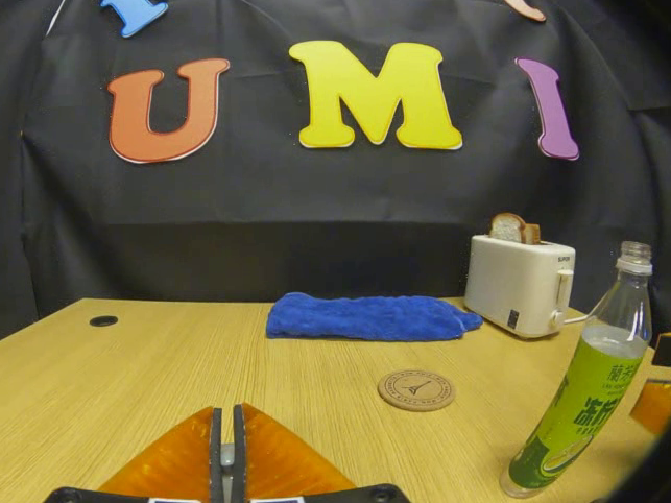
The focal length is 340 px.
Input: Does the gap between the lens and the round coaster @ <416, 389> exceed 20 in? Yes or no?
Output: No.
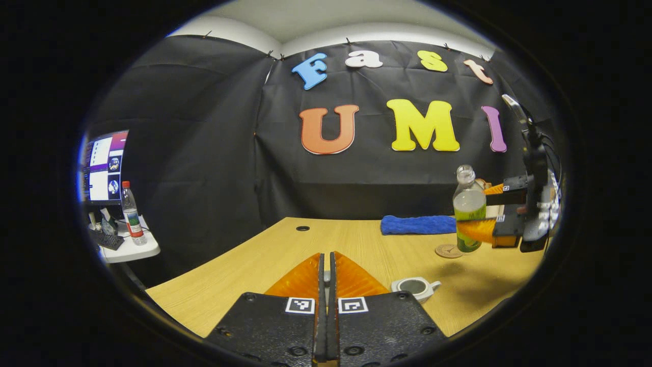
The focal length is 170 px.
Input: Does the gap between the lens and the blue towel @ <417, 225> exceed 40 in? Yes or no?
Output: No.
